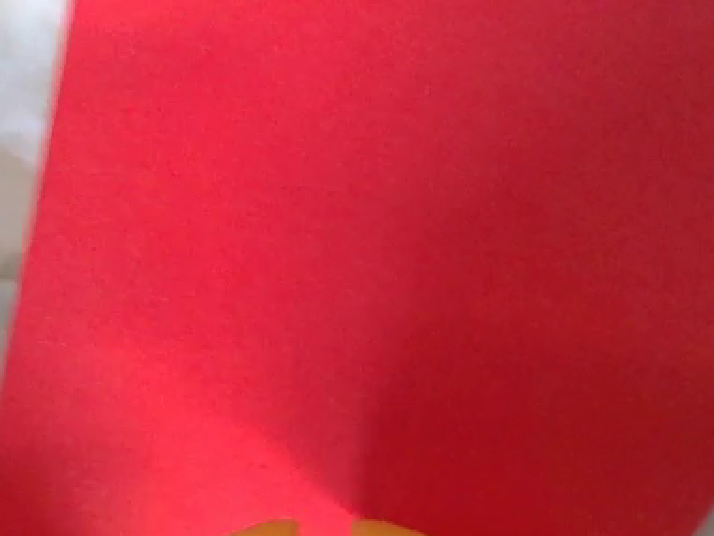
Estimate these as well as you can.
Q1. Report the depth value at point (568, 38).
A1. around 0.071 metres

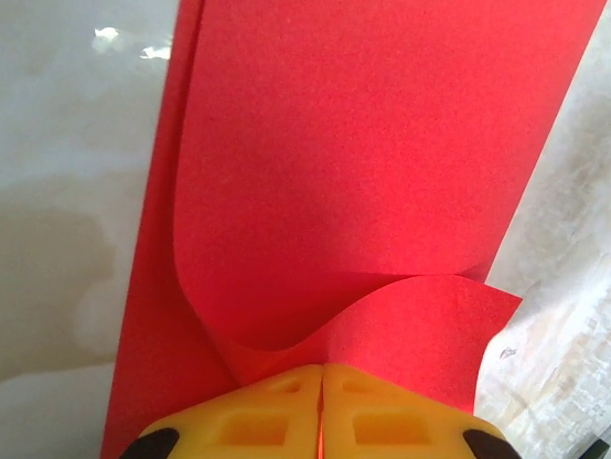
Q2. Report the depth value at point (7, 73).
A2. around 0.043 metres

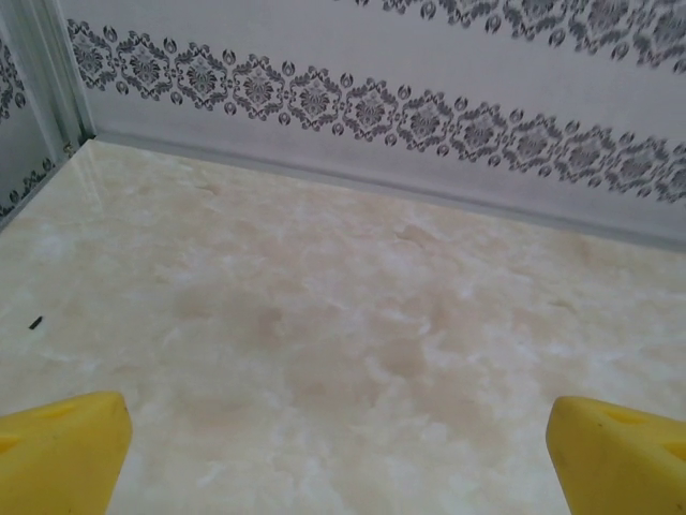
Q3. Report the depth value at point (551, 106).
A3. around 0.418 metres

